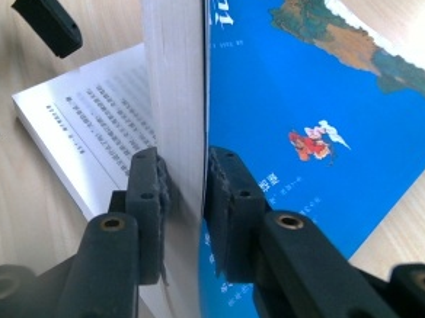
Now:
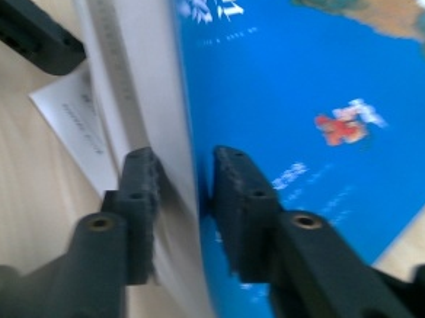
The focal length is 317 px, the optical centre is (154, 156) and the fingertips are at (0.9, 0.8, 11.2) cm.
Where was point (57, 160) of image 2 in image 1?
[37, 170]
